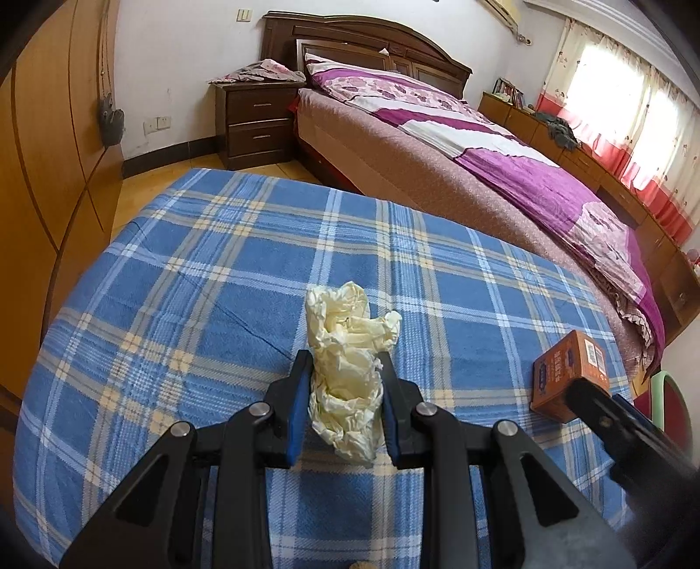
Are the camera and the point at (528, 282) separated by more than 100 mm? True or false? true
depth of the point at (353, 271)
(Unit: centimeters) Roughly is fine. about 19 cm
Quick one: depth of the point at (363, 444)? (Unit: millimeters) about 84 mm
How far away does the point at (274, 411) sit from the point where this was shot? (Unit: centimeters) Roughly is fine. about 7 cm
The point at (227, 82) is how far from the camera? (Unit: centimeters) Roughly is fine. about 101 cm
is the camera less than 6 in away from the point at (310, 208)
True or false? false
